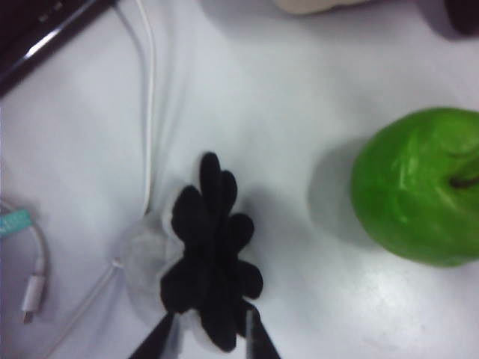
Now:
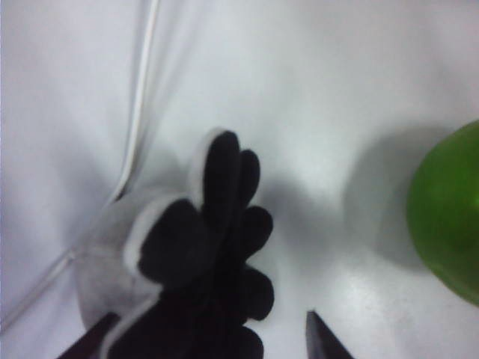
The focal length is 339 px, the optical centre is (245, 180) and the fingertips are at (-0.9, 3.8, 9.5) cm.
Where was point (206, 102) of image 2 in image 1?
[197, 140]
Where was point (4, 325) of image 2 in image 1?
[69, 327]
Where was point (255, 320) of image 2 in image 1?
[250, 298]
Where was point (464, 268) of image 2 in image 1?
[384, 230]
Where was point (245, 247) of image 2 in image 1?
[235, 243]
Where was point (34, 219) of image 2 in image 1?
[86, 244]
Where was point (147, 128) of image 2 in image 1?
[158, 165]
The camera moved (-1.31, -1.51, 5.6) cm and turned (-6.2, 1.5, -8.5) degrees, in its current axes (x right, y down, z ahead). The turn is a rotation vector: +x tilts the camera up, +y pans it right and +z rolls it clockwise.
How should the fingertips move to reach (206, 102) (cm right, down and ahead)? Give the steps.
Same point in image 1: (197, 140)
Lens distortion: small, but the point shifts too little to triangulate reliably
Depth: about 15.0 cm
Right of the camera = (x - centre x) * depth / focal length = (206 - 245) * 15.0 / 339 = -1.7 cm
Down from the camera = (y - centre y) * depth / focal length = (102 - 180) * 15.0 / 339 = -3.5 cm
Offset = (right, down, depth) - fingertips = (-1.7, -3.5, 15.0) - (-0.9, 3.8, 9.5) = (-0.8, -7.3, 5.5) cm
Would the fingertips close on that exact spot? no
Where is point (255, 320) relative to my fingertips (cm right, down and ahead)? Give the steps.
Same point in image 1: (250, 298)
Lens distortion: small
Without the rotation = (250, 298) rotated by (6.2, -1.5, 8.5) degrees = (227, 257)
Shift in y = 257 - 320 = -63 px
Pixels from centre = 257 - 180 = 77 px
Depth = (focal length * move down - pixels from centre * move ahead) / shift = (339 * (-1.51) - 77 * 5.6) / (-63) = (-511.89 - 431.2) / (-63) = -943.09 / (-63) = 15.0 cm
Right of the camera = (x - centre x) * depth / focal length = (255 - 245) * 15.0 / 339 = 0.4 cm
Down from the camera = (y - centre y) * depth / focal length = (320 - 180) * 15.0 / 339 = 6.2 cm
Offset = (right, down, depth) - fingertips = (0.4, 6.2, 15.0) - (-0.9, 3.8, 9.5) = (1.3, 2.4, 5.5) cm
Would the fingertips close on that exact spot? no
